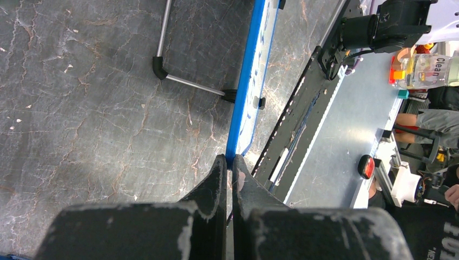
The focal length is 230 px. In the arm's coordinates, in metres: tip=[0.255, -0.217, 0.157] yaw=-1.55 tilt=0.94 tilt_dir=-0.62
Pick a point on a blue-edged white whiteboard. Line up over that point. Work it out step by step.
Blue-edged white whiteboard: at (263, 13)
Where the gripper would land: (147, 129)
Gap right in the image ≈ 0.017 m
Gap up in the image ≈ 0.088 m
Image right, in the arm's axes = (cos(yaw), sin(yaw)) = (cos(-1.55), sin(-1.55)) = (0.021, -1.000)
Image up, in the arm's axes = (-sin(yaw), cos(yaw)) = (1.000, 0.021)
Move = gap right * image right + gap up * image up = 0.017 * (0.021, -1.000) + 0.088 * (1.000, 0.021) = (0.088, -0.015) m
Target = tip + move = (0.255, -0.217) + (0.088, -0.015) = (0.343, -0.232) m
Distance to move = sqrt(0.088^2 + (-0.015)^2) = 0.089 m
Lined up before moving (within 0.02 m)? 0.089 >= 0.02, so no
